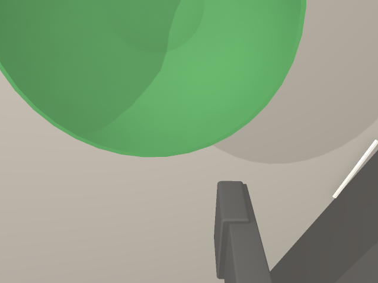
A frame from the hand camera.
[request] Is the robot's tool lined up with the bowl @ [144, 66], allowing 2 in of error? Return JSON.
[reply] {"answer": true}
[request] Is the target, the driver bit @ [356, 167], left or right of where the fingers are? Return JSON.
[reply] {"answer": "right"}
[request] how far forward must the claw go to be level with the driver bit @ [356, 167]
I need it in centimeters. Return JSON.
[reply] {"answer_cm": 19.1}
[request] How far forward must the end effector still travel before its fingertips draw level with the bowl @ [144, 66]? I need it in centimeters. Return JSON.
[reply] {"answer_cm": 19.0}
